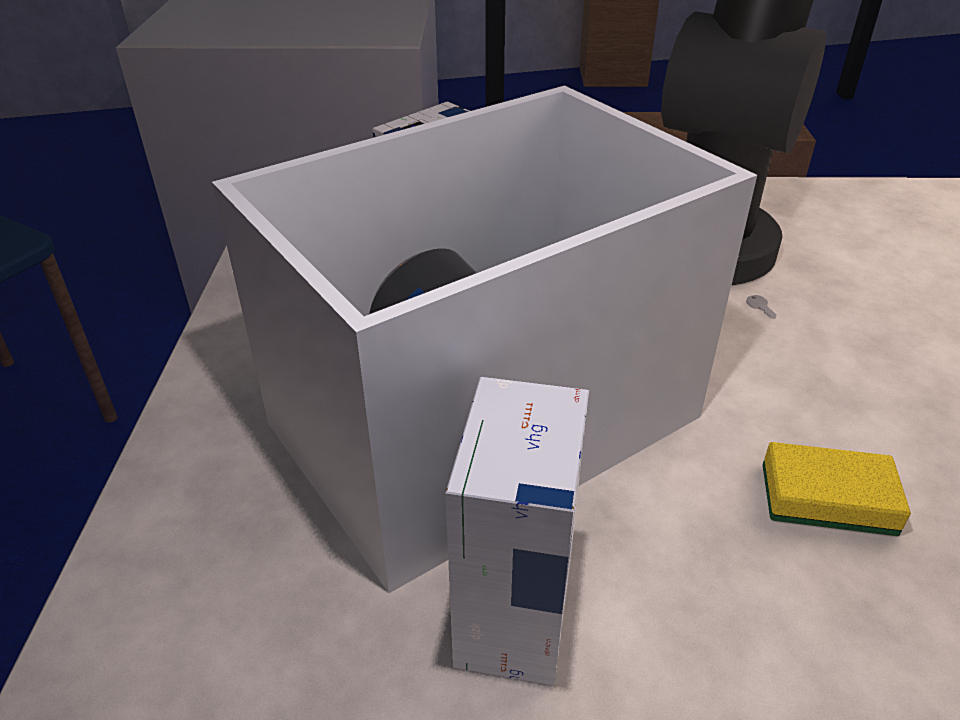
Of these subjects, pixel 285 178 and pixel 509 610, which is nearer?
pixel 509 610

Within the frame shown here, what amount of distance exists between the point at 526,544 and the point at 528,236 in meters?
0.37

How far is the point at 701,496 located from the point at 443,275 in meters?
0.26

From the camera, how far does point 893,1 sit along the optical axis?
3.75m

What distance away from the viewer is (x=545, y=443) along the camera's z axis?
0.42m

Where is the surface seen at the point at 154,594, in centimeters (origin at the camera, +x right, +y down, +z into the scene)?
(-21.9, 15.7, 53.6)

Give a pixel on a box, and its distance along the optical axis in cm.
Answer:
(513, 526), 39.8 cm

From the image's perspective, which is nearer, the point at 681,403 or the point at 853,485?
the point at 853,485

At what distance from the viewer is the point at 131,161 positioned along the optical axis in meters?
2.84

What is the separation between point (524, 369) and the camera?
49.4 centimetres

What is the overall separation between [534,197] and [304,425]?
0.935ft

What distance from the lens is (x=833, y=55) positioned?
369.4 cm

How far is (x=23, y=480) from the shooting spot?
1.66 m

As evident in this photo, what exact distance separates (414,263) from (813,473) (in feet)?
1.08

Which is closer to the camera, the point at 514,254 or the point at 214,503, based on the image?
the point at 214,503

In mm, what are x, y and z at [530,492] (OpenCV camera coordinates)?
(25, 65, 392)

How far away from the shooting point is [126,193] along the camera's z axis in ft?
8.71

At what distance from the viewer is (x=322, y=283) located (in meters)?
0.43
